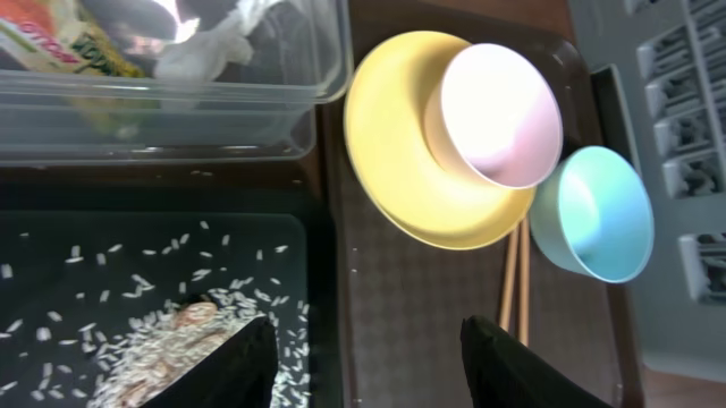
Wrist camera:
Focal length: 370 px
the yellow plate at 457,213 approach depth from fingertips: 8.2in
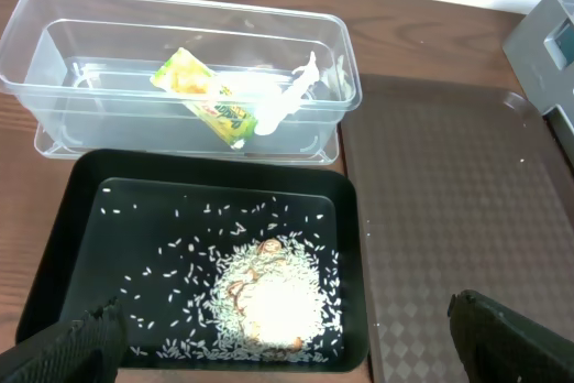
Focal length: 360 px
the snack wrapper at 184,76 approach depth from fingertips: 14.0in
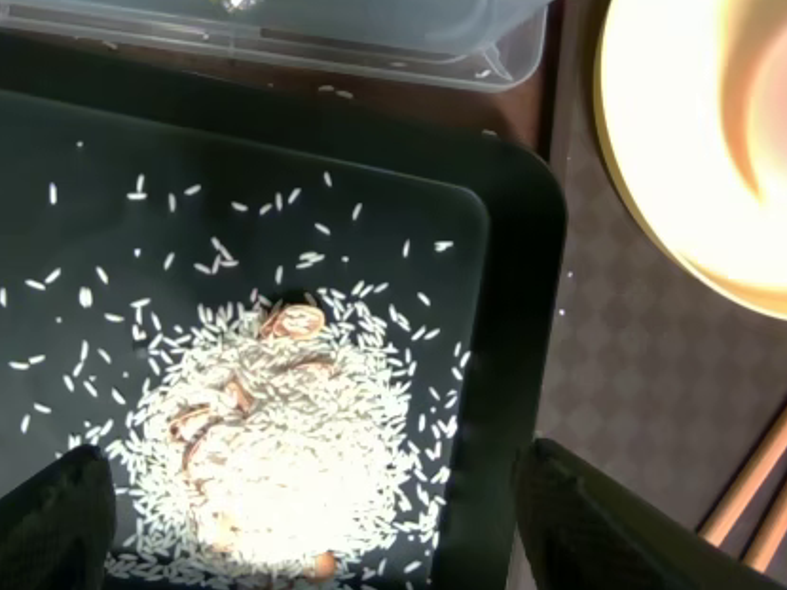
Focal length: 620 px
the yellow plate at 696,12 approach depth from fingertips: 8.0in
